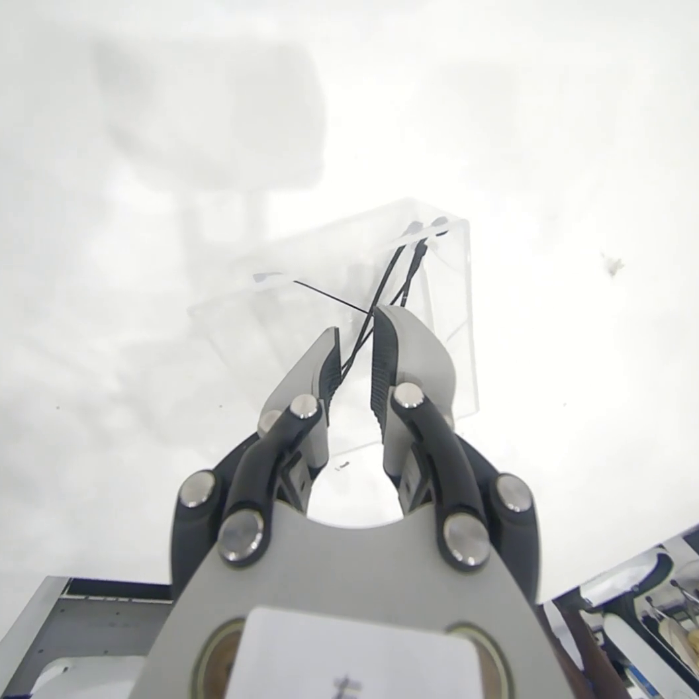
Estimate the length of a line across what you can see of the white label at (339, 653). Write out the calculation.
True size ~ 3.5 cm
Opposite edges: (237, 653), (478, 653)
Size in pixels = 478 - 237 = 241 px
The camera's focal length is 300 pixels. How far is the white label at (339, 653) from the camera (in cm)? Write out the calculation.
Depth = focal length * true size / size in pixels = 300 * 3.5 / 241 = 4.4 cm
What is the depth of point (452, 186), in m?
0.124
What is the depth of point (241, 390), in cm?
16.2
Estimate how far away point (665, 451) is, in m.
0.273
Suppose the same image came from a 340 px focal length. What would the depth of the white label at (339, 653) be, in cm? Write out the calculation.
Depth = focal length * true size / size in pixels = 340 * 3.5 / 241 = 4.9 cm
